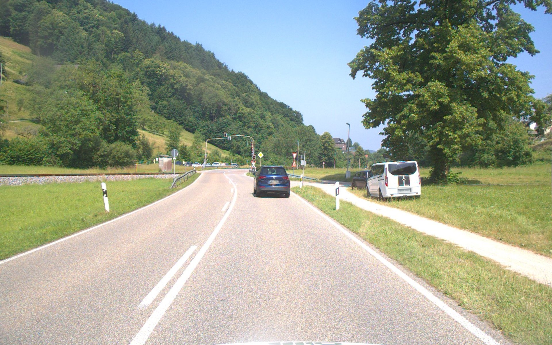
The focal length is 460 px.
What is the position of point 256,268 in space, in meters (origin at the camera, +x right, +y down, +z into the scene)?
(-0.38, 1.49, 7.31)

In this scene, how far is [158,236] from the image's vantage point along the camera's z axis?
1077cm

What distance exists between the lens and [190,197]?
24.3 meters

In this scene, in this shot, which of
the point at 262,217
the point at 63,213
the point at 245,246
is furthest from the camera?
the point at 63,213

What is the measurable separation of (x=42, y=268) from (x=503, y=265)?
7.56 meters

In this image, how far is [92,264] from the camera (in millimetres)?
7536

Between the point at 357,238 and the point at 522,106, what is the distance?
29.3 m

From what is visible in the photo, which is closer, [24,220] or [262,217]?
[262,217]

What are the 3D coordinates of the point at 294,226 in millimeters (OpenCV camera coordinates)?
(384, 1491, 12879)

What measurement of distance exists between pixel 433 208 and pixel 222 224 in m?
8.89

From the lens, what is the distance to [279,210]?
58.6ft

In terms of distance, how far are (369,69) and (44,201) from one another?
87.3 ft

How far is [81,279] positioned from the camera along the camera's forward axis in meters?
6.56

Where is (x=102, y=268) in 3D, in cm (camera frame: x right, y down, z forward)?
(-279, 147, 725)

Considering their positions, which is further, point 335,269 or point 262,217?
point 262,217

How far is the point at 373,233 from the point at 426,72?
2856 centimetres

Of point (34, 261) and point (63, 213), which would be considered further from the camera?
point (63, 213)

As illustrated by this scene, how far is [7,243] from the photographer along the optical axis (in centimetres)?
1066

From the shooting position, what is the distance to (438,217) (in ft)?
49.9

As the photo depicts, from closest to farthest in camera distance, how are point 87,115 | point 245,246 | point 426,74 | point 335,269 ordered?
point 335,269, point 245,246, point 426,74, point 87,115

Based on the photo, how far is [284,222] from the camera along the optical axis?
44.9 feet

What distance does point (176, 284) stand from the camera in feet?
20.4

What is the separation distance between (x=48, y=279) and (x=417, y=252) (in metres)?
5.93
